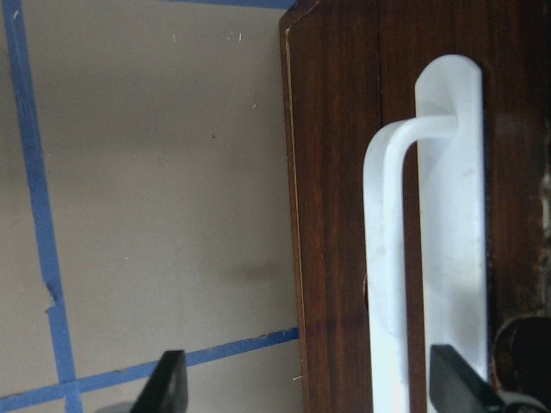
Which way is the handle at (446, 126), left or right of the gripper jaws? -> right
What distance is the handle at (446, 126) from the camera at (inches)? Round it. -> 5
